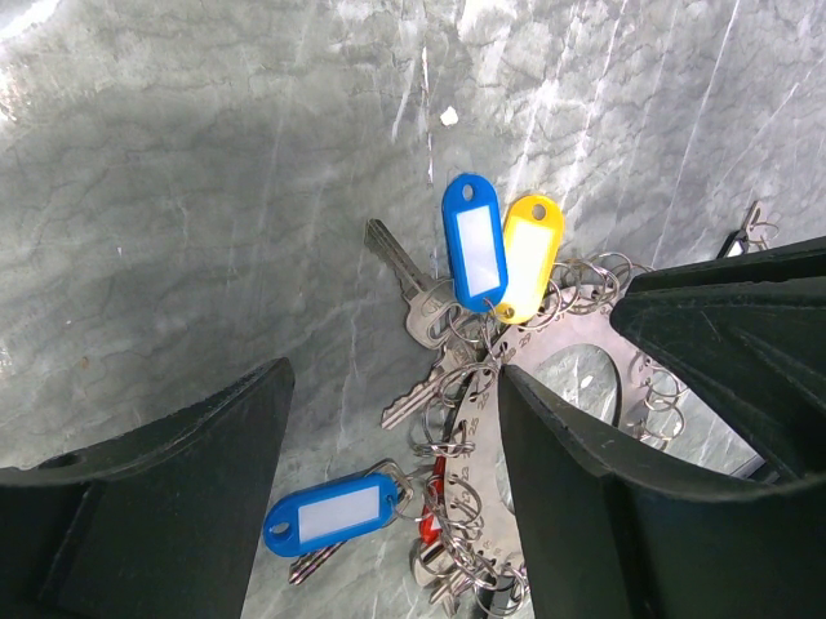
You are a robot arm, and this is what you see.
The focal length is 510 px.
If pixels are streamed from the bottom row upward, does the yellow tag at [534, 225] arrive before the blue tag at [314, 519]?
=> no
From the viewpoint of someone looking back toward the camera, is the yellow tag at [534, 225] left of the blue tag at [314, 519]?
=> yes
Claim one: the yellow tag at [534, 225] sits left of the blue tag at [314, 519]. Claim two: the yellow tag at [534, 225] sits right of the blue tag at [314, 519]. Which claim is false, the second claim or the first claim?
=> the first claim
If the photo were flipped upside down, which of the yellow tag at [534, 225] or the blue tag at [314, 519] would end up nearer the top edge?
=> the blue tag
